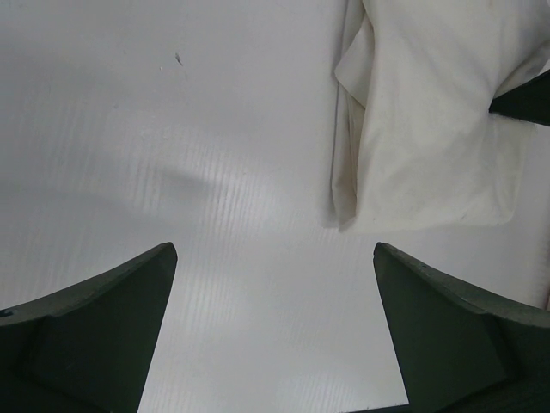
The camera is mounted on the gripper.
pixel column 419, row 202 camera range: 30.0 centimetres.
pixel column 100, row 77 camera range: 19.9 centimetres.
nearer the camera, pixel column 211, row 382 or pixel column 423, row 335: Pixel column 423, row 335.
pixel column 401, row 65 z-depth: 27.2 centimetres.
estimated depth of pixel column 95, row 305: 8.7 centimetres.
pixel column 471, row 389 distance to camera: 7.5 centimetres.
